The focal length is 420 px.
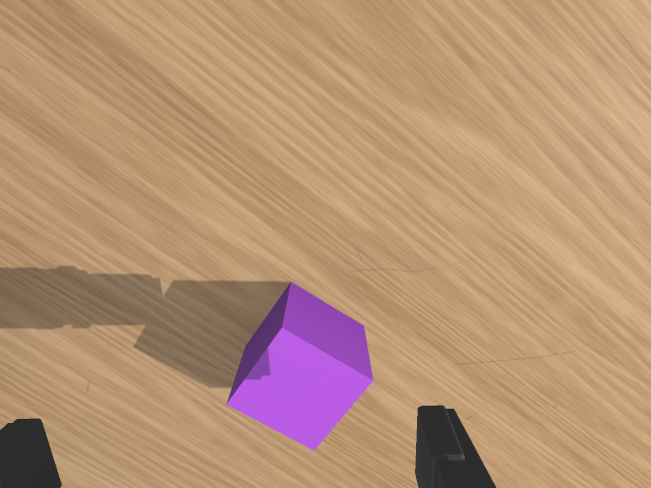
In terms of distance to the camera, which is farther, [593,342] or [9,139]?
[593,342]

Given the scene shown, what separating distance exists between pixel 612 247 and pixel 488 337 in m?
0.064

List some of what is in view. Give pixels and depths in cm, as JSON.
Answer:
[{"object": "block", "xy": [302, 368], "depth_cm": 15.2}]

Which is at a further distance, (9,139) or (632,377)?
(632,377)

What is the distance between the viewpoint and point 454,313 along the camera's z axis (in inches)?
7.46

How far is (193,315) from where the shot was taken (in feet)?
0.623

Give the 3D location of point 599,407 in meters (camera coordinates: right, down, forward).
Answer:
(0.134, 0.080, 0.206)

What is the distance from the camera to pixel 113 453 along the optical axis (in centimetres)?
21.6

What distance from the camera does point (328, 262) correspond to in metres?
0.182

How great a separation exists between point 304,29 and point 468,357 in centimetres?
15.7

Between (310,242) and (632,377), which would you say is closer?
(310,242)

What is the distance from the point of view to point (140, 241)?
0.586 feet

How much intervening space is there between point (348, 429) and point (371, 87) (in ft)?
0.528

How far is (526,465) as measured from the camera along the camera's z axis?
0.715 feet

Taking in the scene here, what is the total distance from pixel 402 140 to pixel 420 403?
0.414ft

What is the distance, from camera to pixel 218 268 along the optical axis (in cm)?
18.3

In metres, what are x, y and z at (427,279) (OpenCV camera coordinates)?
(0.045, 0.015, 0.184)

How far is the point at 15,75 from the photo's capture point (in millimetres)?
157
